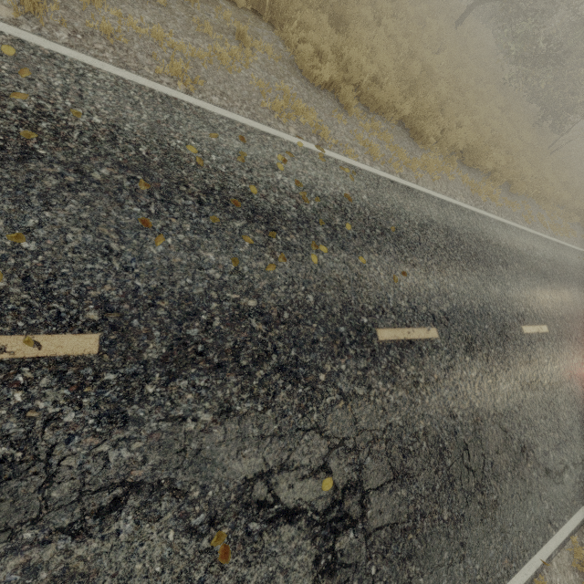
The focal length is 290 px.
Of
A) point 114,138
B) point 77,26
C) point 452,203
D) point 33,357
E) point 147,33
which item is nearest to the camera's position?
point 33,357

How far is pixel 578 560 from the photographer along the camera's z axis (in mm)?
5160

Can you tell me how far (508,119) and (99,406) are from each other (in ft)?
67.6

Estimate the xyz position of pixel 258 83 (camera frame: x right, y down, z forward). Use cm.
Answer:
(-63, -392, 550)

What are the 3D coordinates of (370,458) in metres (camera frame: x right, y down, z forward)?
(0.96, 2.03, 3.56)

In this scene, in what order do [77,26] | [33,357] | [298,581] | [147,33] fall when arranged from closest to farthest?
[33,357] < [298,581] < [77,26] < [147,33]

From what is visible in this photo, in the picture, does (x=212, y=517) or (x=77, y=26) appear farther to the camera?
(x=77, y=26)

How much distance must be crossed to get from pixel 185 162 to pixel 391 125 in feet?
21.6

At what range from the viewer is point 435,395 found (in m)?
4.55

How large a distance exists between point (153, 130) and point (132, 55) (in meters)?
1.57

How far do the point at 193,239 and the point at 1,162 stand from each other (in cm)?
178

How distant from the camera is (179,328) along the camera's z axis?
2932 millimetres

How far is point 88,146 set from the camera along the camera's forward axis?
125 inches

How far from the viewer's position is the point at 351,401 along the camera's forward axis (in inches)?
146

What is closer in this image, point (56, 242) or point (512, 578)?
point (56, 242)

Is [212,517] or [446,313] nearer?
[212,517]

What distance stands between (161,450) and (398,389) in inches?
123

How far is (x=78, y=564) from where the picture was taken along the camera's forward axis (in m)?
2.04

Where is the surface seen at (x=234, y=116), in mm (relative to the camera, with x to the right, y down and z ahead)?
(-913, -2813, 4676)

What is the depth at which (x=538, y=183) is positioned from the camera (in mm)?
12711

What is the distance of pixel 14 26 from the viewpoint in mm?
3350

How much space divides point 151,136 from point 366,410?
442 cm

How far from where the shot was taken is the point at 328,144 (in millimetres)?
5996
